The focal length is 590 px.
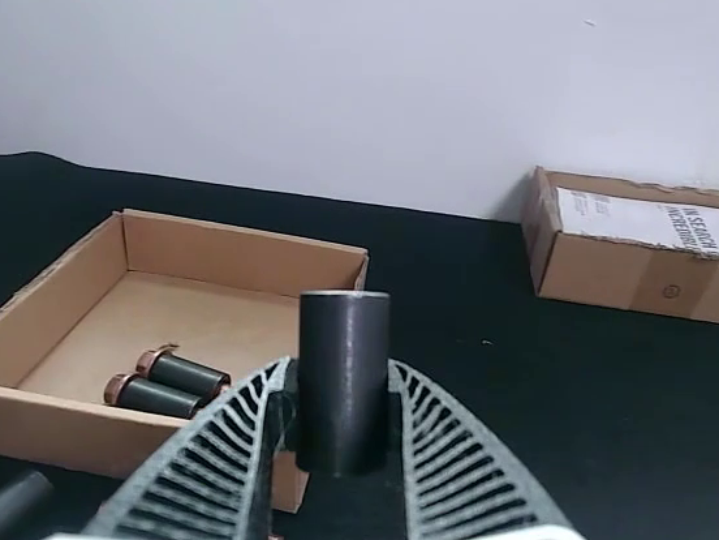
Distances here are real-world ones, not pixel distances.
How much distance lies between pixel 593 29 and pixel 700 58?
0.272ft

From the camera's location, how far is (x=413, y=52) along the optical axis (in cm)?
44.2

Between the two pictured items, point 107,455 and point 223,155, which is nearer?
point 107,455

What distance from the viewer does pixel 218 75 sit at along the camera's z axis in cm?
46.1

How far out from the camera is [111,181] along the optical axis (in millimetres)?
520

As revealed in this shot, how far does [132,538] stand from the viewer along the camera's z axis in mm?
81

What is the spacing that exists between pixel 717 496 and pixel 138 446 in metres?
0.265

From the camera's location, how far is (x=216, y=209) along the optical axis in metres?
0.493

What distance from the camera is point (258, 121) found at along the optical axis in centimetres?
47.9

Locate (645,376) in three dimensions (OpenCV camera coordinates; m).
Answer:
(0.166, 0.062, 0.346)

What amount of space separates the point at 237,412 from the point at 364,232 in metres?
0.370

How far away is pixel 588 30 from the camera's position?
428 mm

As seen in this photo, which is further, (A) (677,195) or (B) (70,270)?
(A) (677,195)

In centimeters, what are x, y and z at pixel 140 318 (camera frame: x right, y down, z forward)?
(-13.2, 2.9, 35.4)

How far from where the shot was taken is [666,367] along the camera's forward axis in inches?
13.96

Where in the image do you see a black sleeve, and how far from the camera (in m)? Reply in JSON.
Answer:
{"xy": [343, 338], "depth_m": 0.120}

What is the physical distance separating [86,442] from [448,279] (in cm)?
25.7

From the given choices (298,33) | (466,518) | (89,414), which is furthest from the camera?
(298,33)
